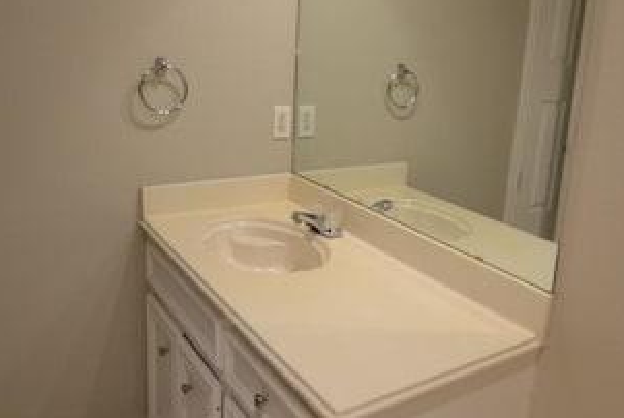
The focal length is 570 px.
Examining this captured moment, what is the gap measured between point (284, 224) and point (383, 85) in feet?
1.81

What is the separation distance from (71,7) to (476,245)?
1.26m

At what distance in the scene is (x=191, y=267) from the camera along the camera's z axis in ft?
4.97

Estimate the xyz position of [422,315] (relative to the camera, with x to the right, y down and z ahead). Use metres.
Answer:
(0.26, 0.24, 1.30)

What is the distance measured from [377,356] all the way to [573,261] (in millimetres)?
441

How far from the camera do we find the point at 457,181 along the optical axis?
153 centimetres

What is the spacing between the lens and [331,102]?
6.43 feet

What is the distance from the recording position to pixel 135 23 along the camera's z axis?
1700 millimetres

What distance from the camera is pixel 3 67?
63.0 inches

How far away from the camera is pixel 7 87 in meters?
1.62

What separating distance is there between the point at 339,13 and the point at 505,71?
2.36ft

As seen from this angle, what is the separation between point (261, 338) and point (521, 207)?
0.65m

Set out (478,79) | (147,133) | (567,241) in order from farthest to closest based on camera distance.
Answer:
1. (147,133)
2. (478,79)
3. (567,241)

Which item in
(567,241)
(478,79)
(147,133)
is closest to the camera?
(567,241)

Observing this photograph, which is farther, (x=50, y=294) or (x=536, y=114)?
(x=50, y=294)

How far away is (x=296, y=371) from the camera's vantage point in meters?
1.08

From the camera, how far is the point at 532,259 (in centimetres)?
124

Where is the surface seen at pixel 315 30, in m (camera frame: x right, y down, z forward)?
(0.02, -0.61, 1.91)

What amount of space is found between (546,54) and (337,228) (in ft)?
2.67

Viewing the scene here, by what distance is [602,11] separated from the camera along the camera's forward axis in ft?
3.28

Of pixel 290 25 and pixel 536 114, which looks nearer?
pixel 536 114

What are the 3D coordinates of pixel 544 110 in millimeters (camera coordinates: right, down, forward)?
(523, -220, 1211)

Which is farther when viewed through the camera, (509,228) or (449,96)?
(449,96)
